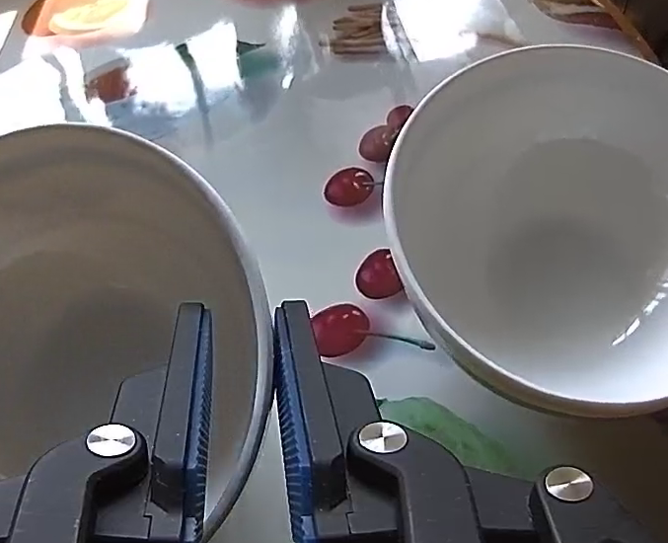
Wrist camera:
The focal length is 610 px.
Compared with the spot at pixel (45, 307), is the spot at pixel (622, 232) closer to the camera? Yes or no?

No.

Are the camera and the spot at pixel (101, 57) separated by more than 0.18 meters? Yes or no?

Yes.

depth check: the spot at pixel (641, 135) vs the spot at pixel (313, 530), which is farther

The spot at pixel (641, 135).

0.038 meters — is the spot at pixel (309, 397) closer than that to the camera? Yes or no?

No.

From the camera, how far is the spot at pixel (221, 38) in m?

0.278 meters.

